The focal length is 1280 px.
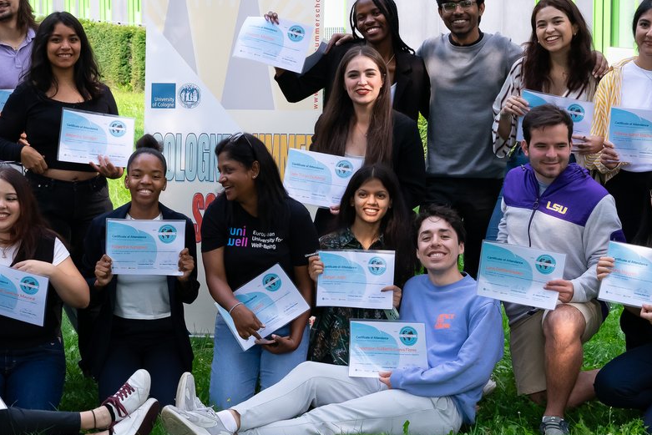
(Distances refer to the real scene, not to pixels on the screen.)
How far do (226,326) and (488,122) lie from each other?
1.72 meters

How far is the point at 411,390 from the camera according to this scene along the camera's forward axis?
19.1 ft

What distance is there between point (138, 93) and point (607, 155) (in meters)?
17.1

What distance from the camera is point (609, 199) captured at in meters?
5.93

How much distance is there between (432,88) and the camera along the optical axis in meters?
6.84

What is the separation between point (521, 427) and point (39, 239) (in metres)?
2.42

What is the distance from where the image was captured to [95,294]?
20.5 ft

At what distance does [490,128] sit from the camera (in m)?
6.73

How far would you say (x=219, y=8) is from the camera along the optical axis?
24.6ft

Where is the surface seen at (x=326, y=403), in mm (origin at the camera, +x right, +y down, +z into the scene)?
(3, 862, 5954)

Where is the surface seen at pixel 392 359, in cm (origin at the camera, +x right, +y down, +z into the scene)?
(30, 65, 590)

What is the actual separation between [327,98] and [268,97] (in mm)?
1021

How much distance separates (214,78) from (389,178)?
1.79 m

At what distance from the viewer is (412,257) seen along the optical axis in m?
6.22

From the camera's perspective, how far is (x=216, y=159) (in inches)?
277

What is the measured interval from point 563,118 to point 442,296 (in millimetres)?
985

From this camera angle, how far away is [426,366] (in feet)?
19.3

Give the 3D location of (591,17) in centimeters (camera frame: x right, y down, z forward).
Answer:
(274, -208, 1349)
